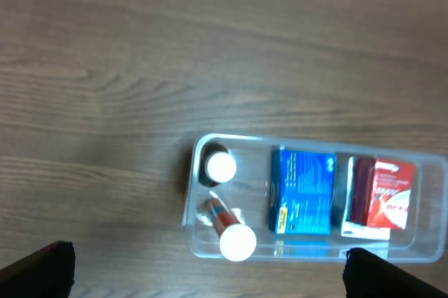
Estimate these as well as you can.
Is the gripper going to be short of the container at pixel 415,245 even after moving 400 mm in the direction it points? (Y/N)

N

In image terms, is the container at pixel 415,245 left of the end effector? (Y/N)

N

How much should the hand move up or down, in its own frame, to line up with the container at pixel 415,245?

down by 201 mm

